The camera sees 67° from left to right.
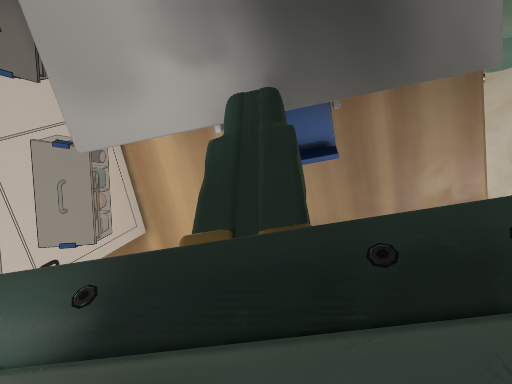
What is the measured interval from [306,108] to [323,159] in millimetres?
29

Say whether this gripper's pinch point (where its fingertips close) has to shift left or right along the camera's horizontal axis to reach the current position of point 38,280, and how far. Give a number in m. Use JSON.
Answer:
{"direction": "left", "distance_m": 0.042}

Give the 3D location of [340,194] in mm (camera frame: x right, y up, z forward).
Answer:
(71, -2, 325)

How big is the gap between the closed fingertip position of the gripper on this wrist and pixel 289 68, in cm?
4.6

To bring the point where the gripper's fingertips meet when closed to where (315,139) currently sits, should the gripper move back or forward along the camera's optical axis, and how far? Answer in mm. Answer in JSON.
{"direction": "forward", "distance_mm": 70}

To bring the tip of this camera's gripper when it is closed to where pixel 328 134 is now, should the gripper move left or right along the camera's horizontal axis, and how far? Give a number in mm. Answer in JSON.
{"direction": "right", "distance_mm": 40}

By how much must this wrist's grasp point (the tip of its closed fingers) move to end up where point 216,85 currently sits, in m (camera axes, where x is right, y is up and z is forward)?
(-0.020, 0.021, 0.039)

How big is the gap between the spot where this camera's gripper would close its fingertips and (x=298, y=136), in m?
0.073

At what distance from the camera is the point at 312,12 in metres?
0.173

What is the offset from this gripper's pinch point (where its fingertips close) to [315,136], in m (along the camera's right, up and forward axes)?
(0.033, 0.001, 0.069)

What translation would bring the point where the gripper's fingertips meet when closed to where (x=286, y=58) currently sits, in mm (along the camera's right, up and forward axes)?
(14, 32, 31)

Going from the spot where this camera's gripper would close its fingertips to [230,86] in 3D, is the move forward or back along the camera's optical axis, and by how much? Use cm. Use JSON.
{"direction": "forward", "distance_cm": 3.8}

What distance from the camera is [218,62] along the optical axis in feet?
0.605

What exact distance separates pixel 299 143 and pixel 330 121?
0.021m

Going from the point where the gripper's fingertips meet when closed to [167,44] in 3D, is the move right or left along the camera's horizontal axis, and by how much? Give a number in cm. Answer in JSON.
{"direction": "left", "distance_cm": 4.3}

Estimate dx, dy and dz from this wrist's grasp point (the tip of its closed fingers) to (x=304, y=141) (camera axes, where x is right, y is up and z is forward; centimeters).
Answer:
(2.7, -0.2, 7.1)

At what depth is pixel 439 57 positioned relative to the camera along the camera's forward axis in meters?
0.175

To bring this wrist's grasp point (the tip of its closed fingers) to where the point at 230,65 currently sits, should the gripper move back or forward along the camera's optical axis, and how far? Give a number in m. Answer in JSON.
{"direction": "forward", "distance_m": 0.035}

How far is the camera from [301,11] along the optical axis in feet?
0.569

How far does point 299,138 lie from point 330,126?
1.8cm
